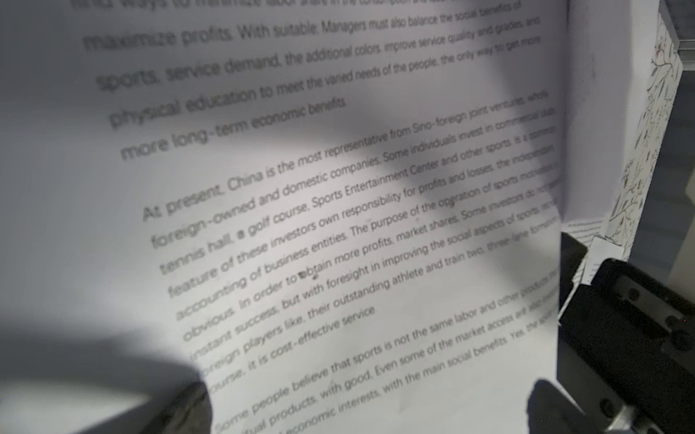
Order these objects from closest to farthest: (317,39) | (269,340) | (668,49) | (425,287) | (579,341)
(317,39) → (269,340) → (425,287) → (579,341) → (668,49)

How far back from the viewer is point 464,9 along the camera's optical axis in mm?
104

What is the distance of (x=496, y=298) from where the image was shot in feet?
0.469

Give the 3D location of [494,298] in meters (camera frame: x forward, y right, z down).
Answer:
(0.142, 0.060, 0.031)

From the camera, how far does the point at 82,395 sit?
0.078 meters

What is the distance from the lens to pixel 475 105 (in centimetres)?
11.5

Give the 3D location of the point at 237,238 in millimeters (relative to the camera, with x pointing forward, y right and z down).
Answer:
(91, -27, 5)

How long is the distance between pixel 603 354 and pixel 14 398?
21.9 cm

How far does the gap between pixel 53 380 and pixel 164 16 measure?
0.070 m

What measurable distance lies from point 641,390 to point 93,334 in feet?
0.680

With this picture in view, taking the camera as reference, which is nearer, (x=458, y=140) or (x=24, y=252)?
(x=24, y=252)

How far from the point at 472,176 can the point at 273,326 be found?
80 mm

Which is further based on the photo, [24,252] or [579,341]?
[579,341]

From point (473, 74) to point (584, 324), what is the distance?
14.9 cm

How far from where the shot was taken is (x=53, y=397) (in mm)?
75

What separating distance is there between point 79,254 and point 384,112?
7.7cm

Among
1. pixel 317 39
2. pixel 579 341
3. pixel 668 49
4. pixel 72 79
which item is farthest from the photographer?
pixel 668 49

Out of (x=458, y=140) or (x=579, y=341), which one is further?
(x=579, y=341)

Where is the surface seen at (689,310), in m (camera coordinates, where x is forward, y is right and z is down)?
(0.156, 0.157, 0.040)

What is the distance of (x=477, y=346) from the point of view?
5.69 inches

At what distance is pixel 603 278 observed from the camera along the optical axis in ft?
0.617

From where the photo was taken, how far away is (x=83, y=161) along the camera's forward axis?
69mm

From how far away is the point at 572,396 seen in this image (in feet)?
0.590
